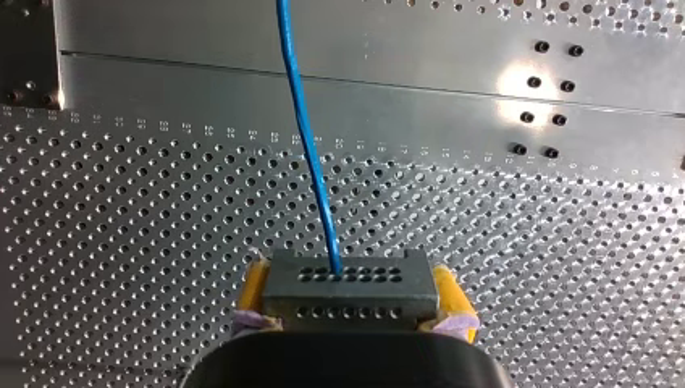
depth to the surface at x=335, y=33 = 0.419 m
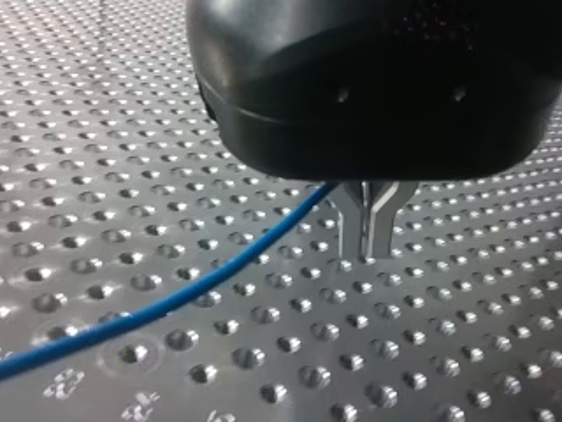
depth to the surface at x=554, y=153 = 0.391 m
